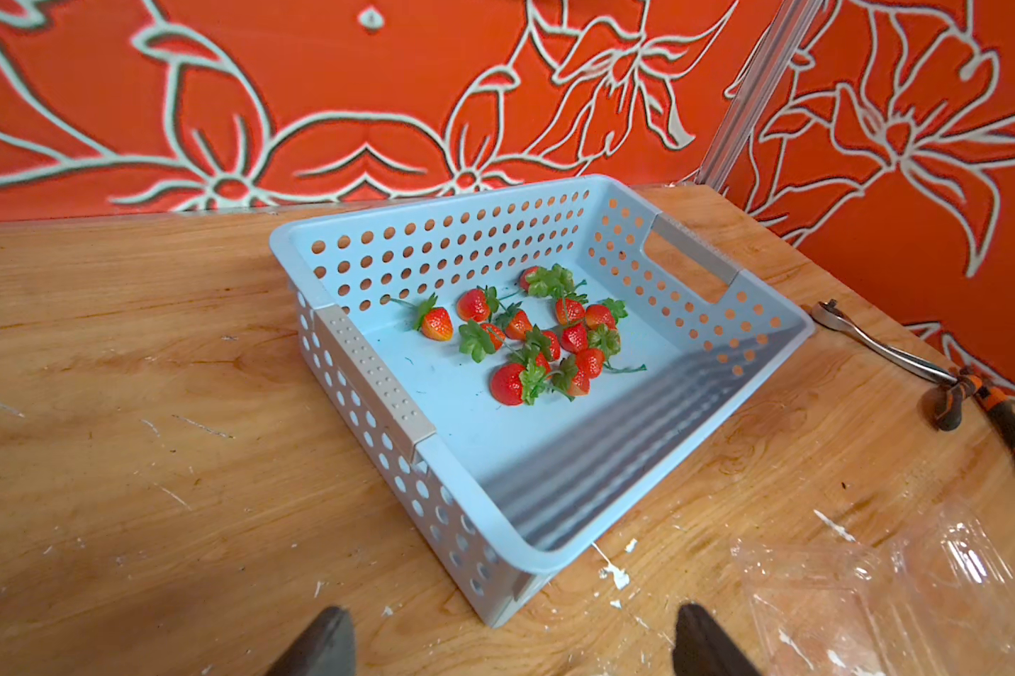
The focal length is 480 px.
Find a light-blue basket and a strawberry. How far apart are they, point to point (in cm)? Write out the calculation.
Light-blue basket: pixel (513, 482), depth: about 27.6 cm
Strawberry: pixel (517, 382), depth: about 31.7 cm
Gap in the image plane: about 5.3 cm
Depth gap = 31.7 - 27.6 = 4.1 cm
Total distance = sqrt(gap in the image plane^2 + depth gap^2) = sqrt(5.3^2 + 4.1^2) = 6.7 cm
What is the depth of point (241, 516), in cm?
22.5
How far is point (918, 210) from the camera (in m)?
0.596
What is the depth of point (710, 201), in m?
0.689
